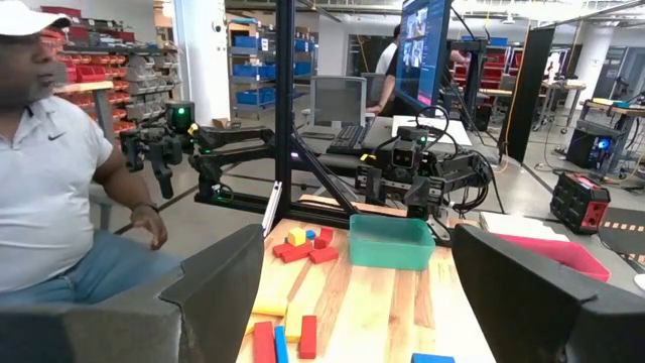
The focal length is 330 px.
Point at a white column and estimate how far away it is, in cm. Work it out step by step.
Location: (200, 28)
Opposite edges: (181, 63), (226, 60)
Size in pixels = sqrt((226 - 181)^2 + (63 - 60)^2) = 45 px
Physical size ≈ 47.4 cm
Depth = focal length * physical size / size in pixels = 330 * 47.4 / 45 = 347.6 cm
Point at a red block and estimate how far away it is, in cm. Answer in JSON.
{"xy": [263, 331], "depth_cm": 51.7}
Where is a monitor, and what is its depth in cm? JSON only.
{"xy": [424, 15], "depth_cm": 108.2}
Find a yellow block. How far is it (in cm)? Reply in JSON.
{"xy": [296, 238], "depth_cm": 74.5}
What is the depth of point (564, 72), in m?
4.663
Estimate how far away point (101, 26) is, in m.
4.297
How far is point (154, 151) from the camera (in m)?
0.805
